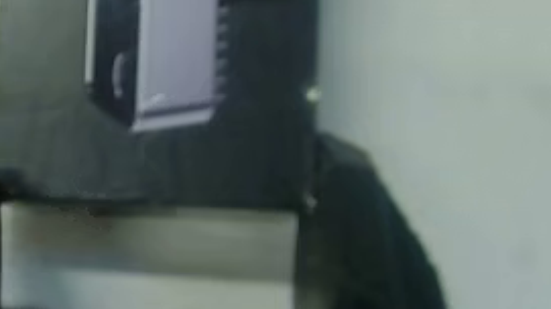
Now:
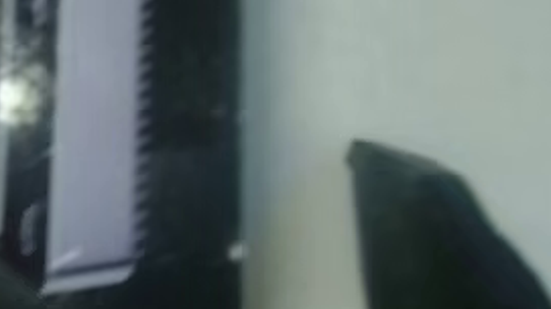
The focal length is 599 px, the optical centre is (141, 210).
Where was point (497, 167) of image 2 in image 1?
[550, 38]
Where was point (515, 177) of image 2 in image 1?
out of view
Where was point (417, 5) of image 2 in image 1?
out of view
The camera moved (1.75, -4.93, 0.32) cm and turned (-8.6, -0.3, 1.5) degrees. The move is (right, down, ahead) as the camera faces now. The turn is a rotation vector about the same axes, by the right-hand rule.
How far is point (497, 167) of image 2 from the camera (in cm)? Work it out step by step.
Same point in image 1: (550, 38)
Lens distortion: small
Without the rotation = (550, 38) rotated by (8.6, 0.3, -1.5) degrees = (573, -77)
Disparity in y = -77 - 167 = -244 px
Pixels from centre = -77 - 210 = -287 px
Depth = (focal length × move down - pixels from centre × move ahead) / disparity = (599 × (-4.93) - (-287) × 0.32) / (-244) = (-2953.07 - (-91.84)) / (-244) = -2861.23 / (-244) = 11.7 cm
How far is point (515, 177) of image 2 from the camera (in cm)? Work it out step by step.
Same point in image 1: out of view, so can't triangulate
Depth by eye ≈ 11.6 cm
